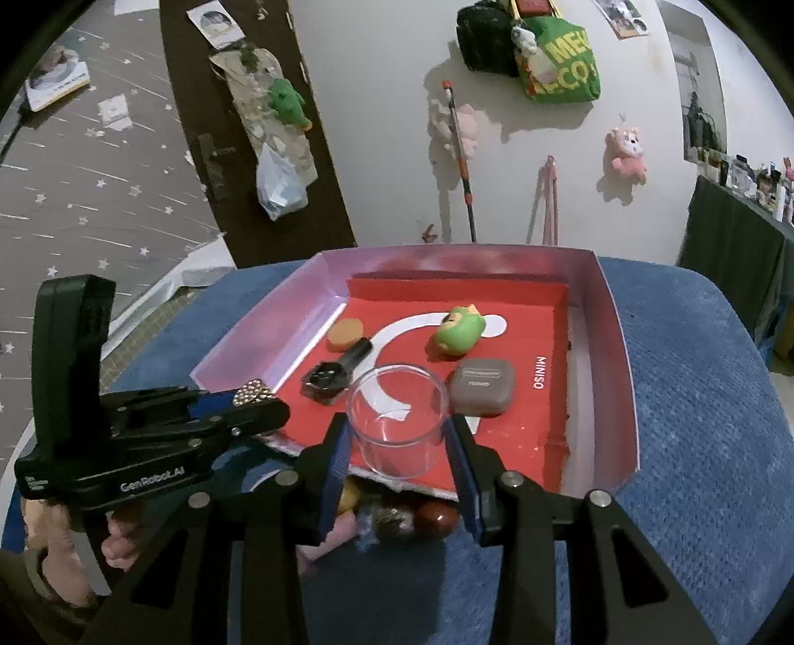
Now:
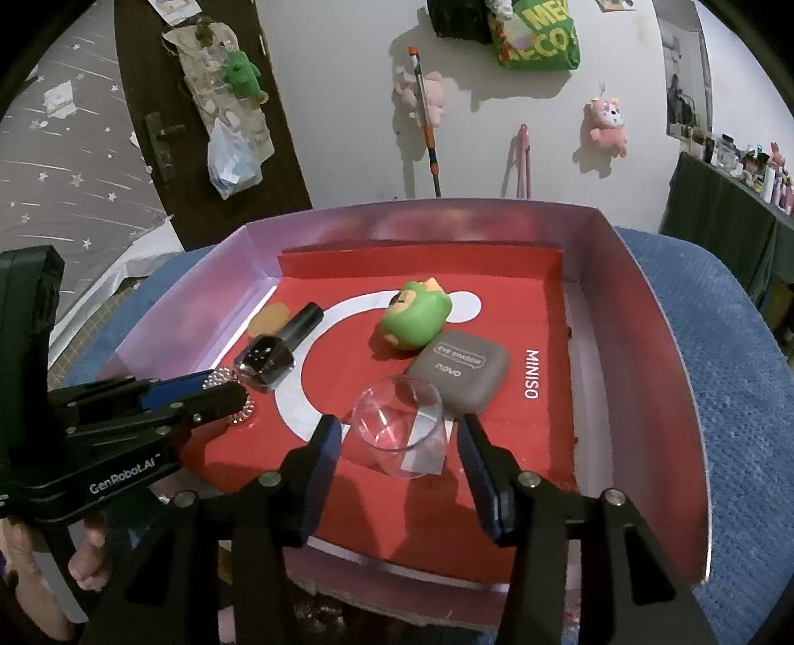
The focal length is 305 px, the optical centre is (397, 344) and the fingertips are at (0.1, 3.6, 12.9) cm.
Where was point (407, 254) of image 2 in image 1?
[452, 284]
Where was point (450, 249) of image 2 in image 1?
[484, 280]
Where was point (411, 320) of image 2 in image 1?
[457, 334]
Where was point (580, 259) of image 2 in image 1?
[582, 290]
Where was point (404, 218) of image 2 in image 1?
[448, 255]
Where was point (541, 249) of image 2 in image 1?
[552, 284]
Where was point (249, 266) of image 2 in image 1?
[322, 286]
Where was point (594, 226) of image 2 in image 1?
[589, 267]
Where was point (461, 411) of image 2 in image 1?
[485, 409]
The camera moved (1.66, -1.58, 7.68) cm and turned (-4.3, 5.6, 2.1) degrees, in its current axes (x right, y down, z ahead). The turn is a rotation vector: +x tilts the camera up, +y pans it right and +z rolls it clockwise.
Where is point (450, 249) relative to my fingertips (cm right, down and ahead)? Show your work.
Same point in image 1: (484, 280)
Lens distortion: small
Corrected for the turn = (484, 280) rotated by (4.3, -5.6, -2.1) degrees = (451, 255)
Parallax in y = 255 - 249 = 6 px, too small to triangulate
Estimated depth ≈ 22.1 cm
Right of the camera ≈ 4.0 cm
Down from the camera ≈ -7.3 cm
Offset = (right, down, depth) - fingertips = (4.0, -7.3, 22.1) - (0.1, 3.6, 12.9) = (3.9, -10.9, 9.2) cm
Between the fingers? no
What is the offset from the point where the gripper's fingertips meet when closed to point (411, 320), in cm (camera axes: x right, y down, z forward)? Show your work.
Same point in image 1: (457, 334)
Lens distortion: too large to triangulate
Estimated depth ≈ 17.3 cm
Right of the camera = (x - centre x) · depth / focal length = (411 - 397) · 17.3 / 305 = 0.8 cm
Down from the camera = (y - centre y) · depth / focal length = (320 - 344) · 17.3 / 305 = -1.4 cm
Offset = (right, down, depth) - fingertips = (0.8, -1.4, 17.3) - (0.1, 3.6, 12.9) = (0.7, -5.0, 4.4) cm
Between the fingers? no
